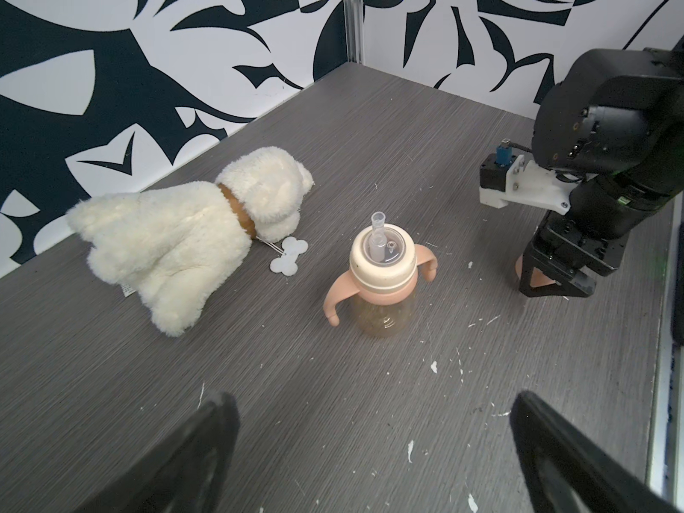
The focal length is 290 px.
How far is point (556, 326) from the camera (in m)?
0.325
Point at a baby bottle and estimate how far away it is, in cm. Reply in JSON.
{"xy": [379, 280], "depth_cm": 23.4}
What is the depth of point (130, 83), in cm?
42.7
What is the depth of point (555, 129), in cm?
19.6
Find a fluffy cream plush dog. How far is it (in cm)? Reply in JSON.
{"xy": [171, 241], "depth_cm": 28.4}
